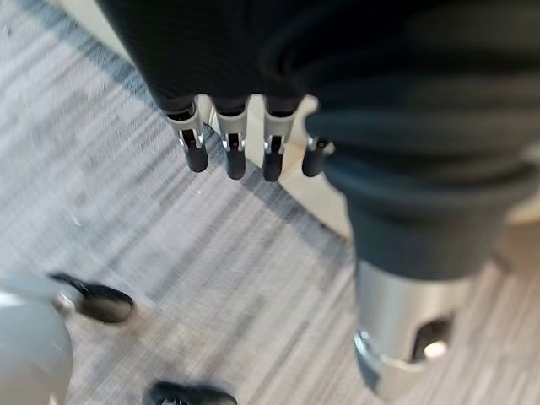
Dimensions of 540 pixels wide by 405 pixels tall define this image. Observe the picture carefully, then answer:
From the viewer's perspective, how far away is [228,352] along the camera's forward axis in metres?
0.56

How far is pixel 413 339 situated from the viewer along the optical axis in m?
0.07

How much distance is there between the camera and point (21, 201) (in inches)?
20.56

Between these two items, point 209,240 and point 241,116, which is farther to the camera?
point 209,240

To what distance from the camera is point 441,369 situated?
0.68m

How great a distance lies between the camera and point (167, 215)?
1.877 ft

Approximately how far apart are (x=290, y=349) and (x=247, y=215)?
1.034 feet

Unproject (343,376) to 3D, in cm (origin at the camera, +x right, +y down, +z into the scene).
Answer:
(15.6, 36.5, 60.9)

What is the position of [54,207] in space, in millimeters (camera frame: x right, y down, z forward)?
(-444, -20, 532)

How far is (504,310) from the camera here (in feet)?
2.53

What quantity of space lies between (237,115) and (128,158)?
53.1cm

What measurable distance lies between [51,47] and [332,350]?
3.111 feet

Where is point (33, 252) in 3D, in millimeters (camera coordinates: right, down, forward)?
(-464, 67, 506)

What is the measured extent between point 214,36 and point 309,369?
2.157 ft

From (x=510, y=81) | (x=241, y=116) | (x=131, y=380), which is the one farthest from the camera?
(x=131, y=380)

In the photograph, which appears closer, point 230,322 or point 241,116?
point 241,116

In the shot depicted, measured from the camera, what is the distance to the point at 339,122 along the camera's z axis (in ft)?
0.20

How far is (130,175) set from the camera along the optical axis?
573mm

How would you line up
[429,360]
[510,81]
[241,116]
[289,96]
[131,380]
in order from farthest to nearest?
[131,380]
[241,116]
[289,96]
[429,360]
[510,81]

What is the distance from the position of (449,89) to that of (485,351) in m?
0.96

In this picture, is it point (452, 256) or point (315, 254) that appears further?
point (315, 254)

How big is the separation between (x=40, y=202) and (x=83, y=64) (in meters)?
0.33

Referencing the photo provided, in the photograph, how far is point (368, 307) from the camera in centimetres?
7.3
